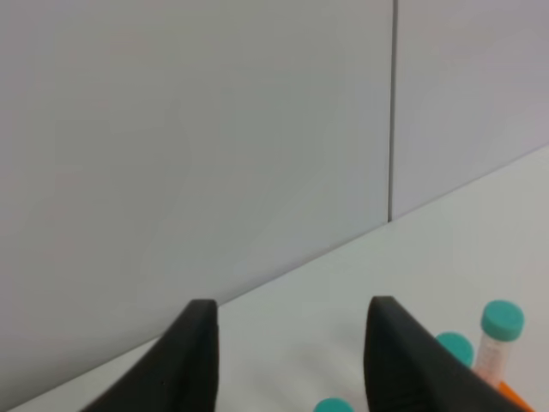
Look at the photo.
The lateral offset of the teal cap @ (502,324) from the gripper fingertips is 0.114 m to the right.
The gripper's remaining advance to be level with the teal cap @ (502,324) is 0.125 m.
